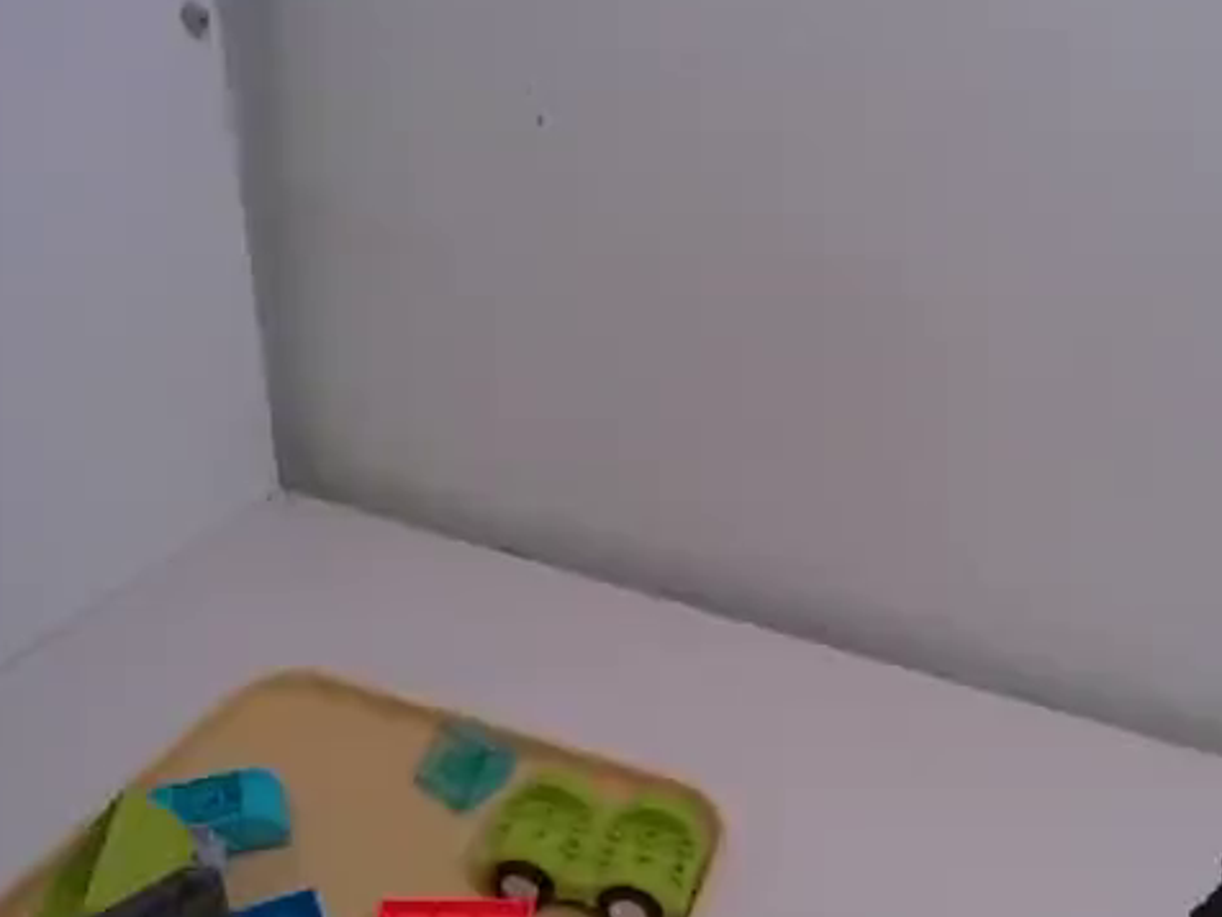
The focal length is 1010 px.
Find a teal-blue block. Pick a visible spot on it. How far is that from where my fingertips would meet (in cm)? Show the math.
Where the fingertips would meet: at (728, 915), depth ≈ 9.5 cm
Teal-blue block: at (242, 805), depth ≈ 44.4 cm
Ahead = object depth - fingertip depth = 44.4 - 9.5 = 34.9 cm
Right of the fingertips ≈ -21.5 cm
Down from the fingertips ≈ 7.8 cm
Straight-line distance = sqrt(ahead^2 + right^2 + down^2) = sqrt(34.9^2 + (-21.5)^2 + 7.8^2) = 41.7 cm
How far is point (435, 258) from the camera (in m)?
0.626
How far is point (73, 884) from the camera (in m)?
0.392
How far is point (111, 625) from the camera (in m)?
0.575
